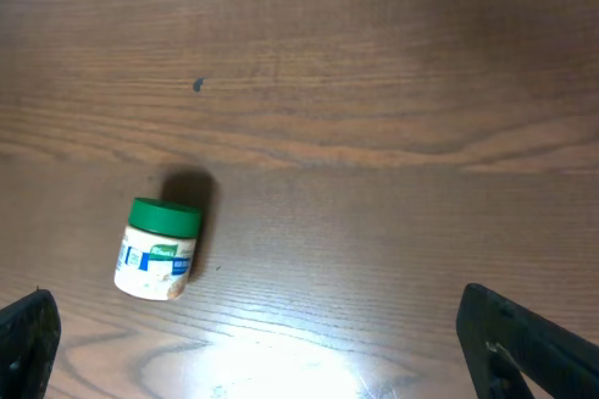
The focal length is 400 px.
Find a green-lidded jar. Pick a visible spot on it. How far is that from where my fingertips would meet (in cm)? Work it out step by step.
Where the fingertips would meet: pixel (250, 323), depth ~ 9.5 cm
Green-lidded jar: pixel (164, 222), depth ~ 35.0 cm
Ahead = object depth - fingertip depth = 35.0 - 9.5 = 25.5 cm
Right of the fingertips ~ -7.7 cm
Down from the fingertips ~ 0.5 cm
Straight-line distance = sqrt(ahead**2 + right**2 + down**2) = sqrt(25.5**2 + (-7.7)**2 + 0.5**2) = 26.6 cm
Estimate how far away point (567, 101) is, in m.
0.324
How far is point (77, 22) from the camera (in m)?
0.468
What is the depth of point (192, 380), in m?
0.397
